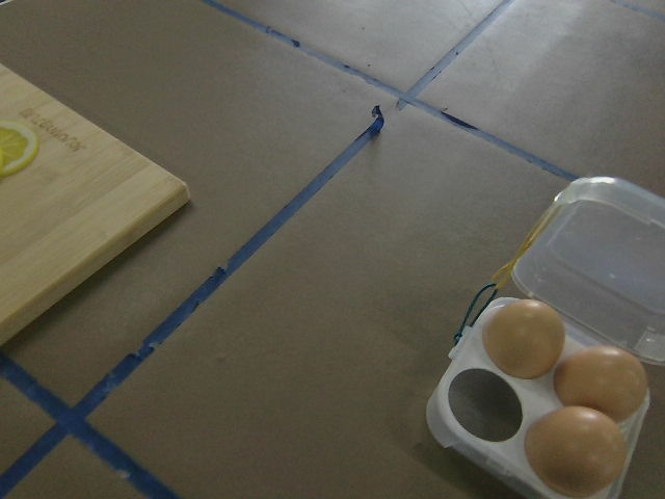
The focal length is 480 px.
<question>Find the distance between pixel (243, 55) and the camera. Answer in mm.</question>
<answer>From where the picture was taken, pixel (243, 55) is about 455 mm away.</answer>
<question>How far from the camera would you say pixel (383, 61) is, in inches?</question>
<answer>Pixel (383, 61) has a depth from the camera of 18.2 in.</answer>
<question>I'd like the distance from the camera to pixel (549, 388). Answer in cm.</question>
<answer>The depth of pixel (549, 388) is 28.3 cm.</answer>
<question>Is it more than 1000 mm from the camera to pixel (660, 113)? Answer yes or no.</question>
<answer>no</answer>
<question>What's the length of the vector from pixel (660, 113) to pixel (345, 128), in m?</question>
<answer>The actual distance between pixel (660, 113) and pixel (345, 128) is close to 0.301 m.</answer>
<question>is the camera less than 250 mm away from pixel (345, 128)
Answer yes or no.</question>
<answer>no</answer>
